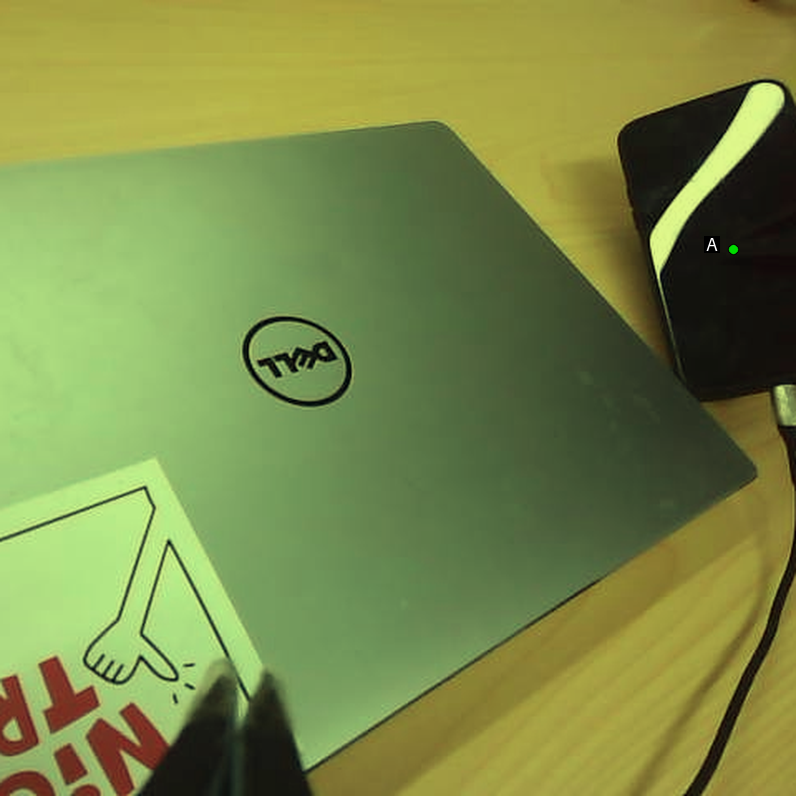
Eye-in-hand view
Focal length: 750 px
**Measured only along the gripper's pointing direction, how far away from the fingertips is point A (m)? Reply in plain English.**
The axial distance from the jaws to point A is 0.277 metres.

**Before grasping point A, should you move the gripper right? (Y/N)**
Y

